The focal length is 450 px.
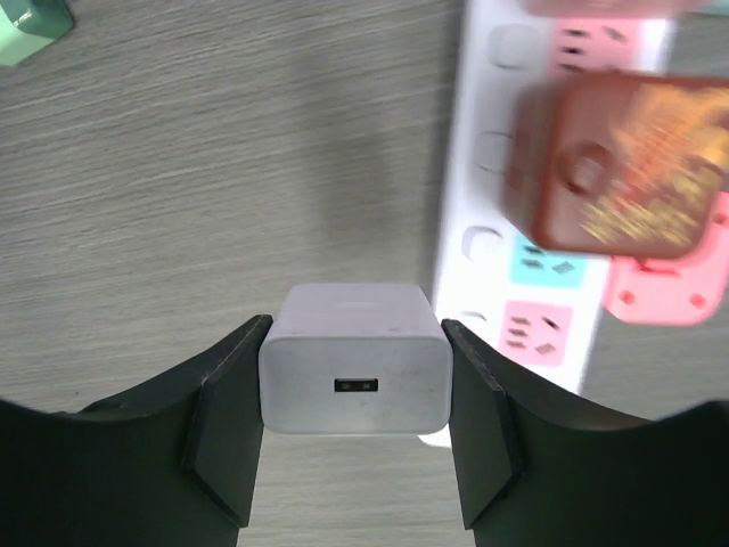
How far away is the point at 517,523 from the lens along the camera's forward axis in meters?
0.077

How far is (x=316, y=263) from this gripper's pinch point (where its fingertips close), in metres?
0.106

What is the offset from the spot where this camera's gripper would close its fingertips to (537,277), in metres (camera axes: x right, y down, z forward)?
(0.082, -0.016, 0.058)

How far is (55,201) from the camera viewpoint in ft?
0.840

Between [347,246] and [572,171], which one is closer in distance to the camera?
[572,171]

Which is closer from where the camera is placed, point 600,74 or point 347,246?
point 600,74

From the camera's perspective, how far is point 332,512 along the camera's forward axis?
0.997 ft

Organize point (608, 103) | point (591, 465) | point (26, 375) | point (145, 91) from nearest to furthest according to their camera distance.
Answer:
point (591, 465) → point (608, 103) → point (145, 91) → point (26, 375)

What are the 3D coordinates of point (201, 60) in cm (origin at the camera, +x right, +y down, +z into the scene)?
(-8.3, -10.7, 22.3)

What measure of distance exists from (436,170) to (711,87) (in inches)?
4.62

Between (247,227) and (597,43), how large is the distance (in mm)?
185

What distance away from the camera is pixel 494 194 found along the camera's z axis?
0.646 ft

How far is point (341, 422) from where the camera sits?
0.123 m

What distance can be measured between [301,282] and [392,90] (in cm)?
11.3

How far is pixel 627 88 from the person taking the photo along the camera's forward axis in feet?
0.421

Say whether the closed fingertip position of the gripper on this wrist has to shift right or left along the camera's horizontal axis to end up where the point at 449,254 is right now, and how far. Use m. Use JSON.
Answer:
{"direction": "right", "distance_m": 0.042}

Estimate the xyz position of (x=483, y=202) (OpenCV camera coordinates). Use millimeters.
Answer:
(52, -32, 199)

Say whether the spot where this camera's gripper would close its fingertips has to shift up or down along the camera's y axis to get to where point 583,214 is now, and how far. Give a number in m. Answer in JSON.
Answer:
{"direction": "up", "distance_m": 0.036}

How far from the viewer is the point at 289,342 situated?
118 millimetres

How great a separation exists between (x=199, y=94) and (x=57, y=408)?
0.777 ft

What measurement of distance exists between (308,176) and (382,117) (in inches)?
1.90

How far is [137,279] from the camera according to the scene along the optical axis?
0.871 feet

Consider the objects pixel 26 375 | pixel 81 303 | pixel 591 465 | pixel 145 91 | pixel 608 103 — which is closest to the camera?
pixel 591 465

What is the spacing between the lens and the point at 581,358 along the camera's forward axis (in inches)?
8.61

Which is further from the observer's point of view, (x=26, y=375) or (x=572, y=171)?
(x=26, y=375)

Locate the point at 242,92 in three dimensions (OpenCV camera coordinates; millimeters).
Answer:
(-63, -91, 225)

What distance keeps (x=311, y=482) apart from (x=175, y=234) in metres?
0.183
